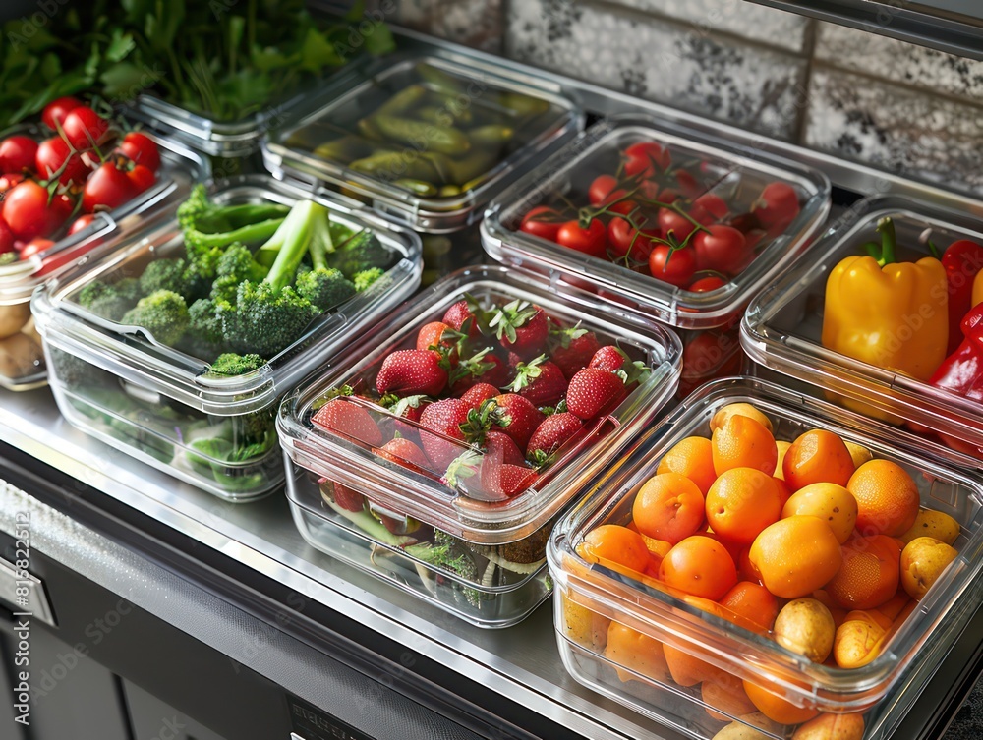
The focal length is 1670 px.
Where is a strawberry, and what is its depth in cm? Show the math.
Location: (413, 372)
Opposite edges: (375, 376), (446, 370)
Size in pixels = √((446 - 375)² + (376 - 370)²) = 71 px
Real size ≈ 3.7 cm
Distance = focal length × real size / size in pixels = 1670 × 3.7 / 71 = 87.0 cm
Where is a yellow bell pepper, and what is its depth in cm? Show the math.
Location: (888, 313)
Opposite edges: (878, 224), (899, 421)
Size in pixels = √((899 - 878)² + (421 - 224)²) = 198 px
Real size ≈ 10.5 cm
Distance = focal length × real size / size in pixels = 1670 × 10.5 / 198 = 88.6 cm
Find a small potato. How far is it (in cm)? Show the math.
Location: (805, 629)
Opposite edges: (783, 606), (829, 652)
Size in pixels = √((829 - 783)² + (652 - 606)²) = 65 px
Real size ≈ 2.8 cm
Distance = focal length × real size / size in pixels = 1670 × 2.8 / 65 = 71.9 cm
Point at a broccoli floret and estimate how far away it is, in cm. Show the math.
Location: (160, 315)
Opposite edges: (128, 311), (189, 321)
Size in pixels = √((189 - 128)² + (321 - 311)²) = 62 px
Real size ≈ 3.3 cm
Distance = focal length × real size / size in pixels = 1670 × 3.3 / 62 = 88.9 cm
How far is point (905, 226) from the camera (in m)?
0.961
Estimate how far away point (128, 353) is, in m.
0.894
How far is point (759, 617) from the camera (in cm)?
74.4
